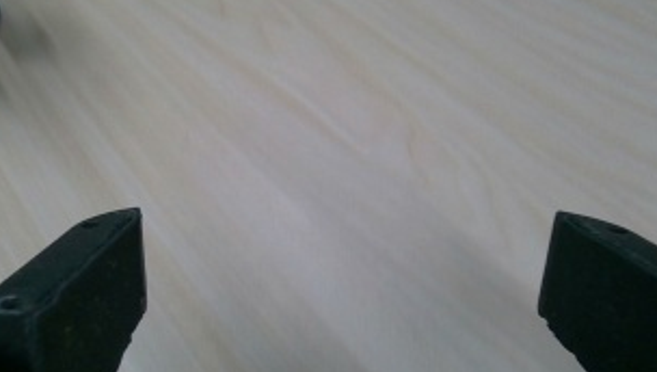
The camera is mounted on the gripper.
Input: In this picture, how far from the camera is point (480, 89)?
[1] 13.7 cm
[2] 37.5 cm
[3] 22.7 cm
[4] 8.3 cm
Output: [3] 22.7 cm
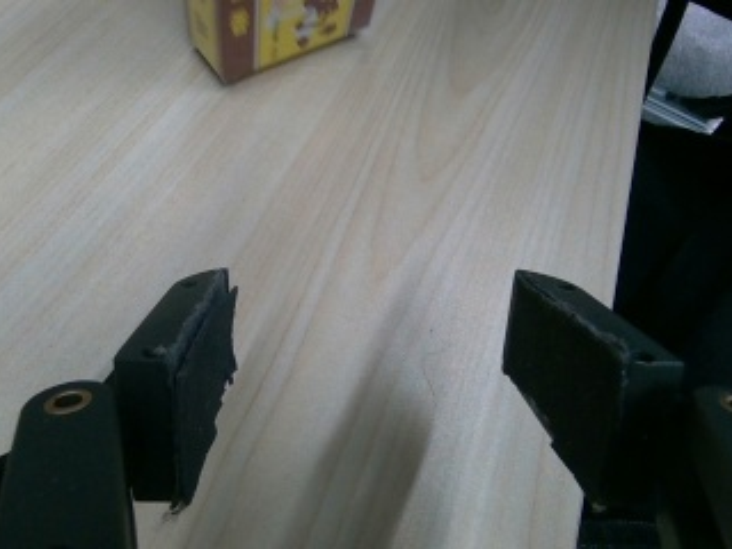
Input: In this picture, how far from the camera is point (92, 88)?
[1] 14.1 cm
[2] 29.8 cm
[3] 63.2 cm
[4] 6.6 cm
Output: [1] 14.1 cm
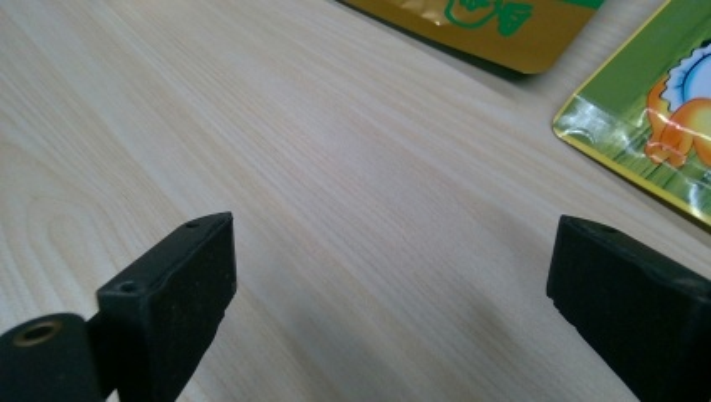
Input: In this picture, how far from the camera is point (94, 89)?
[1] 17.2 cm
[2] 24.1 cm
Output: [1] 17.2 cm
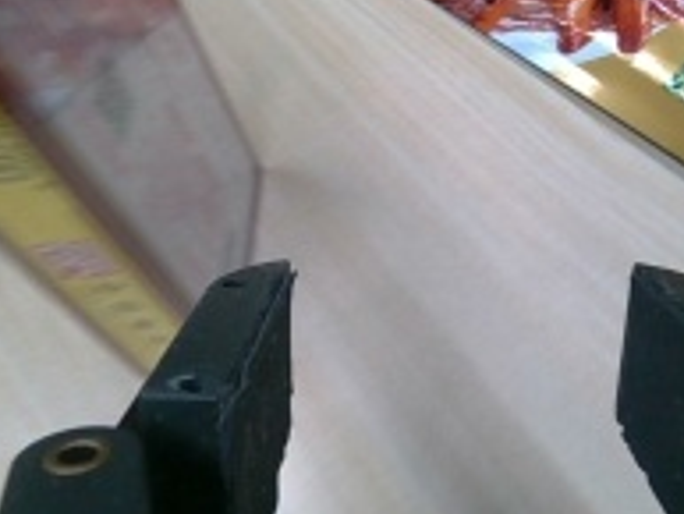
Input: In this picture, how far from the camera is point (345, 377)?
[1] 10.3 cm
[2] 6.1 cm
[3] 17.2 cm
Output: [3] 17.2 cm
